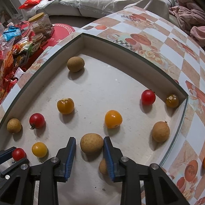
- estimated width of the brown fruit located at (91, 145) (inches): 1
